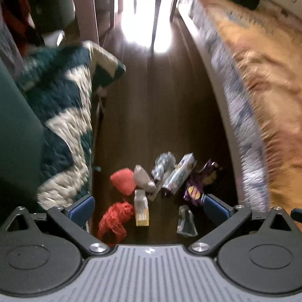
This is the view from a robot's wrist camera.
How distant is the small yellow carton at <141, 208> from the white bottle at <143, 180>?
(a) 1.6 in
(b) 2.5 in
(c) 4.0 in
(d) 6.4 in
c

Find the distance between the small yellow carton at <141, 208> and the camera.
(a) 39.4 in
(b) 14.5 in
(c) 23.9 in
(d) 8.8 in
c

What's the distance to the long printed box at <181, 177> from the camera position?
(a) 50.5 in
(b) 25.7 in
b

Depth reading at the white bottle at <143, 180>?
(a) 34.3 in
(b) 24.1 in
b

Can you tell how far the purple chip bag at <198, 186> is from the camera?
(a) 102.8 in
(b) 26.1 in
(c) 51.8 in
b

